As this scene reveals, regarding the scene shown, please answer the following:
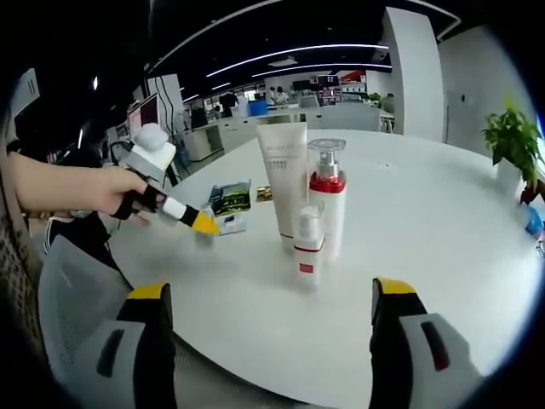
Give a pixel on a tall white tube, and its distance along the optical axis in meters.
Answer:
(283,178), 0.208 meters

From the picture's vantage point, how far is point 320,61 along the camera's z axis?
3.867m

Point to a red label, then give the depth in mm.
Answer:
(306,267), 181 mm

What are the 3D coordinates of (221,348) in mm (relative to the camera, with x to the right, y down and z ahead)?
(-57, 168, 152)

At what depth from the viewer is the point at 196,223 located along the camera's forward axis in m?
0.248

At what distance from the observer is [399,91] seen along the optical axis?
165.3cm

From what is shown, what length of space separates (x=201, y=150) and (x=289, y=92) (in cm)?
329.0

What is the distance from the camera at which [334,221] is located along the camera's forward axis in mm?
195

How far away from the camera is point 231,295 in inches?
8.60

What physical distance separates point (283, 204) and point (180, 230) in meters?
0.264

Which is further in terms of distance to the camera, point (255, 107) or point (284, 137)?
point (255, 107)

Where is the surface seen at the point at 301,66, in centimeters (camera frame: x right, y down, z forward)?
(90.8, -408.2, 411.6)

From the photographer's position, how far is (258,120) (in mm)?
2526

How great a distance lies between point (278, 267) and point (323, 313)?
9.6 cm

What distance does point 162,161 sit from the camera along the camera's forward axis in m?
0.217

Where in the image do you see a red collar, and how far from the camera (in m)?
(327,184), 0.176 m

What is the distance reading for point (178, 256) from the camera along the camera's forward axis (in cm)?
29.5

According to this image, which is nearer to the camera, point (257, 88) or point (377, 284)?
point (377, 284)

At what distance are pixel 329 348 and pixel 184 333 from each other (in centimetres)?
17.8
